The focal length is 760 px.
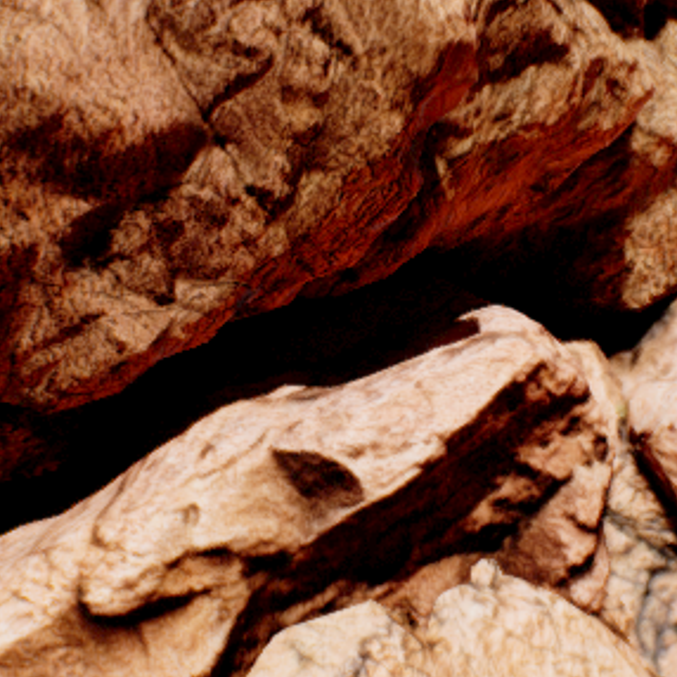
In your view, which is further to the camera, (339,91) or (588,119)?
(588,119)

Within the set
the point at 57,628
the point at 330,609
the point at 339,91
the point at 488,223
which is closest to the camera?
the point at 339,91

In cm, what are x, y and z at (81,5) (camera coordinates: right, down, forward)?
(-288, -380, 863)

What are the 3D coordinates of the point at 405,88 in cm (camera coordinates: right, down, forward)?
(83, -299, 875)

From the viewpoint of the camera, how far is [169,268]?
10062 millimetres

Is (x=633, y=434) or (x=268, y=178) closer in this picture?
(x=268, y=178)

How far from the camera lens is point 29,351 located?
1005cm

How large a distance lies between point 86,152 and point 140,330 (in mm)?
2327

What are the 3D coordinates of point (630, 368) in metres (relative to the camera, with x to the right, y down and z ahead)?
(6.37, 0.60, 15.96)

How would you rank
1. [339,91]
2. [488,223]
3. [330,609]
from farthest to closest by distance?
[488,223] → [330,609] → [339,91]

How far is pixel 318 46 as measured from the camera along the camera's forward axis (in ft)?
28.6

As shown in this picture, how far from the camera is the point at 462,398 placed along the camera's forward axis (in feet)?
36.1

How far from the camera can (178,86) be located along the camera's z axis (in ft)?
29.4

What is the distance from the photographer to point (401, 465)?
10217 mm

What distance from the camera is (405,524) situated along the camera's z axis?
11.7 m

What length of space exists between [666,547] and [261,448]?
8.09 metres

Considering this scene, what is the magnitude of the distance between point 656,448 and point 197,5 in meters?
10.3

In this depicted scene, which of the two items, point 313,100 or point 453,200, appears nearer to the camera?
point 313,100

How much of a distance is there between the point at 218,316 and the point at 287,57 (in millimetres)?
3549

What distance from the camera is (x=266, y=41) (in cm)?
871

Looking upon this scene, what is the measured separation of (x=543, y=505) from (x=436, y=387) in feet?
11.8

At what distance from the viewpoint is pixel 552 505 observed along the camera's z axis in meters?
12.9

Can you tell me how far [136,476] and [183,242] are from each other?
3402 millimetres
